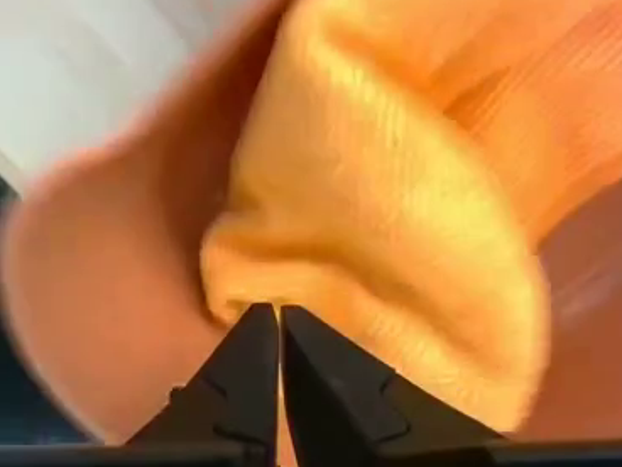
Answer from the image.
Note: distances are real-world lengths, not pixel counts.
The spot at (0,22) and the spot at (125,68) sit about 3.8 cm from each other.
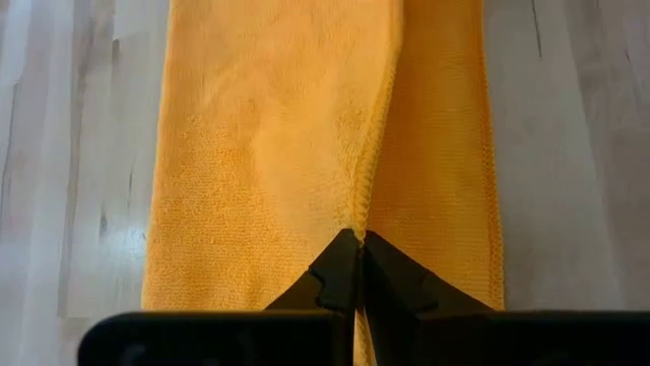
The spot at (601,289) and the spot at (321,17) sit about 18.8 cm from each other.
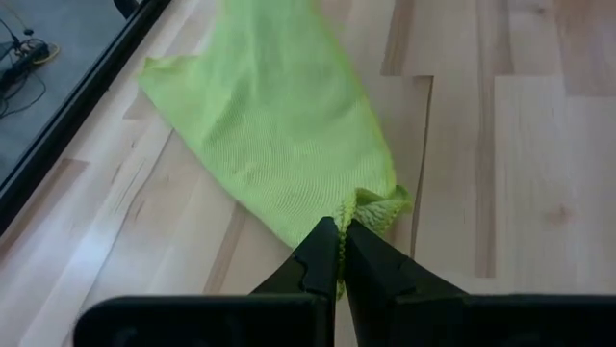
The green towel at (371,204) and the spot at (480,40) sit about 21.4 cm from each other.
